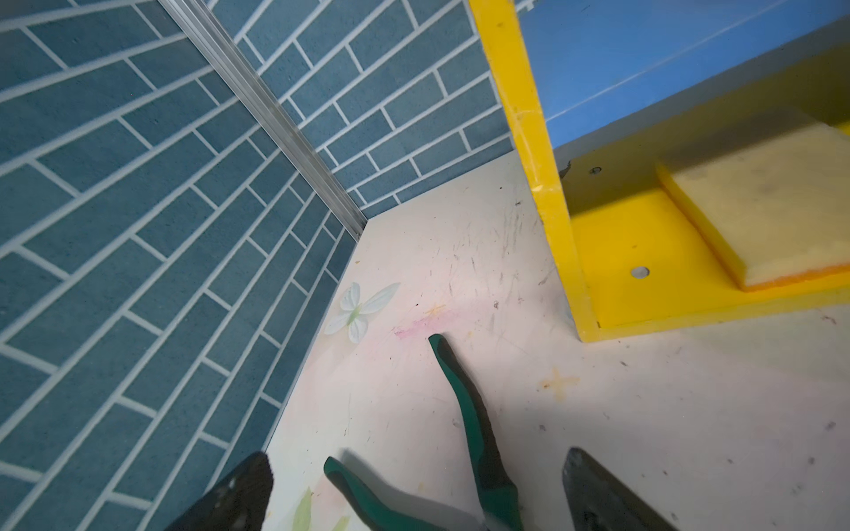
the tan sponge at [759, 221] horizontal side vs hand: right
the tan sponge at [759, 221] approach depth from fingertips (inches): 3.7
